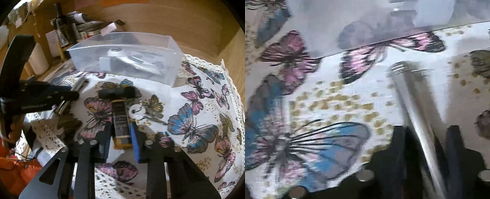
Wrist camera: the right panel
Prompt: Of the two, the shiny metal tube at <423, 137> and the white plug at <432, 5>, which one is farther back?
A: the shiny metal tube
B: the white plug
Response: B

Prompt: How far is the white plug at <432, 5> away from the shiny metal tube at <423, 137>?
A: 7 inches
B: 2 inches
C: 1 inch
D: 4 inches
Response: D

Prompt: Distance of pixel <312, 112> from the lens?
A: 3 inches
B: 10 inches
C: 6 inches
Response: C

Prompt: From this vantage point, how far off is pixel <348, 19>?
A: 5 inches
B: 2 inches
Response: A

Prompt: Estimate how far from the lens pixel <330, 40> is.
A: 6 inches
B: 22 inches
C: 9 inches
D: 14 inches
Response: A

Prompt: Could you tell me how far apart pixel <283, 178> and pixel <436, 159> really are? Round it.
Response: 3 inches

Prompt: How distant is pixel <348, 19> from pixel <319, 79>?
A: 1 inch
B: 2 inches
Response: B

